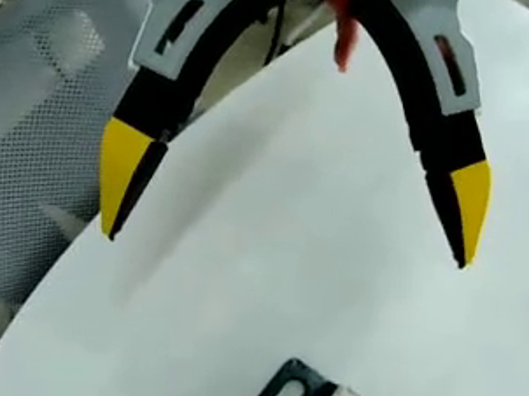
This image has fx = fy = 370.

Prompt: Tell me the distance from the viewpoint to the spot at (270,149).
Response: About 11.3 in

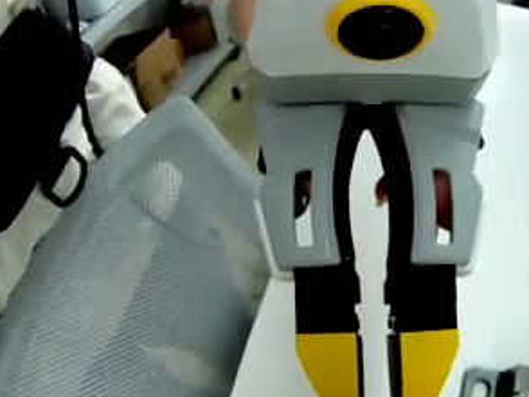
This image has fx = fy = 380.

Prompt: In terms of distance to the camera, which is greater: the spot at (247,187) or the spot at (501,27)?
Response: The spot at (501,27)

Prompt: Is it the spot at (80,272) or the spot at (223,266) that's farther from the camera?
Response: The spot at (223,266)

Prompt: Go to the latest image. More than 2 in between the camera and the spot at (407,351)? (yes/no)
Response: Yes

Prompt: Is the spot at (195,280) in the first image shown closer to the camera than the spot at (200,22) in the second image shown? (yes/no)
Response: Yes

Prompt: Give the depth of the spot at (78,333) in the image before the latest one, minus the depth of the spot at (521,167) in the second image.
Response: -4.6 in

